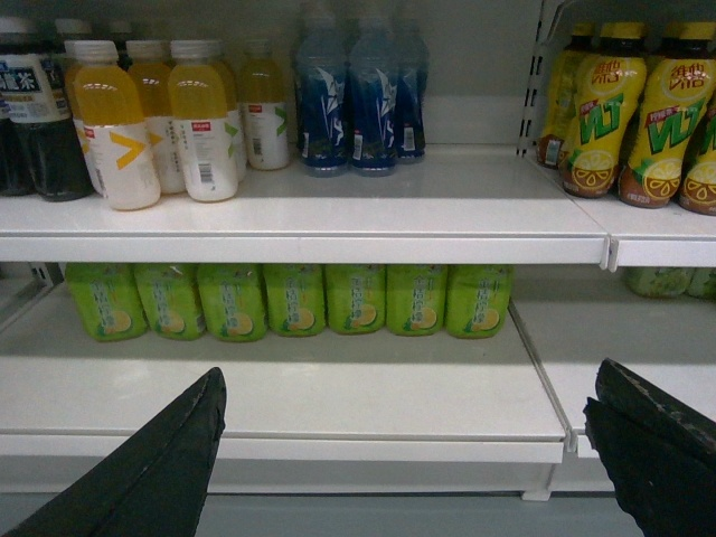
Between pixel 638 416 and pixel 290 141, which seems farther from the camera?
pixel 290 141

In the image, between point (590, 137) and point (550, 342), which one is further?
point (550, 342)

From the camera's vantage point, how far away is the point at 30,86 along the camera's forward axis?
1.692 feet

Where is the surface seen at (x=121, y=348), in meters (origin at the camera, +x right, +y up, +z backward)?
(-0.401, -0.119, -0.729)

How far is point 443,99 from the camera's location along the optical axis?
74.4 cm

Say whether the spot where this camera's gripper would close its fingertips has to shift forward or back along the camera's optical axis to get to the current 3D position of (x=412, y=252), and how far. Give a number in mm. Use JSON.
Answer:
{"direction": "forward", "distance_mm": 397}

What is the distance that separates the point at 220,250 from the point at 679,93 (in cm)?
54.1

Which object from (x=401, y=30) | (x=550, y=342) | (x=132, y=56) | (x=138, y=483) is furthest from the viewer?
(x=550, y=342)

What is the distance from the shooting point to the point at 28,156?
553 millimetres

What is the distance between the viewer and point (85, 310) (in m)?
0.71

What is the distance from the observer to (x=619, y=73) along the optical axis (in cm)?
51.6

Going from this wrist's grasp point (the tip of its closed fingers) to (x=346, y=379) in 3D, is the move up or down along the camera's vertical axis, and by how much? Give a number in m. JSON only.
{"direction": "down", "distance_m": 0.132}

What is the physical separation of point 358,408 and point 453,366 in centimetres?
16.8

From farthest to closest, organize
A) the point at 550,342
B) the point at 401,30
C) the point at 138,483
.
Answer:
1. the point at 550,342
2. the point at 401,30
3. the point at 138,483

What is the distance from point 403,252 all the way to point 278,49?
1.345 feet

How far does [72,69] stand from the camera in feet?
1.74

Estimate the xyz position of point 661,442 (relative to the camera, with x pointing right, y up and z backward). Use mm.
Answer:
(52, -29, -77)

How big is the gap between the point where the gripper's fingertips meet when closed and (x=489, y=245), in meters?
0.42

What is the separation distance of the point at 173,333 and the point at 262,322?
0.15 metres

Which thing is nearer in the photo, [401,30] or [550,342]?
[401,30]

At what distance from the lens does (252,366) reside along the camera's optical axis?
0.69 m

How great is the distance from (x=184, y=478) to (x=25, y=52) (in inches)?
24.80

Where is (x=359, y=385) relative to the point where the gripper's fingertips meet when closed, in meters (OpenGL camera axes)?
(-0.018, -0.138, -0.556)

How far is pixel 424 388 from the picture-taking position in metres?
0.65

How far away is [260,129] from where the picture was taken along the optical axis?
660 mm

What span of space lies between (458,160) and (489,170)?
0.07 m

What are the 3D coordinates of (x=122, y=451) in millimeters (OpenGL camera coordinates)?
(-40, -29, -73)
